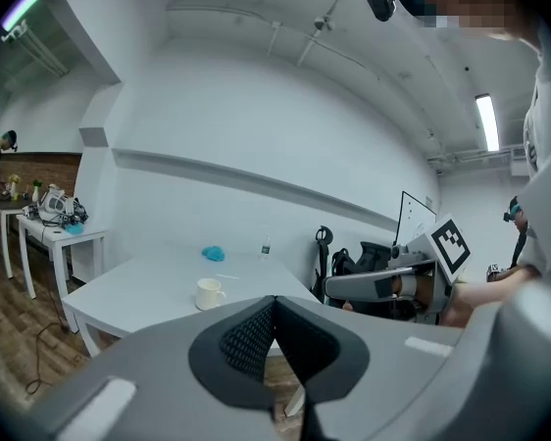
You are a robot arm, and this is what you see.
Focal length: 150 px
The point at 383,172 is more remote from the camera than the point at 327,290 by one hundred sixty-one centimetres.
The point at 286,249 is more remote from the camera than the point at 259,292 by ninety-one centimetres.
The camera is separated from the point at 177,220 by one hundred twenty-five centimetres.
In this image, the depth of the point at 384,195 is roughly one hundred seventy-nine centimetres.
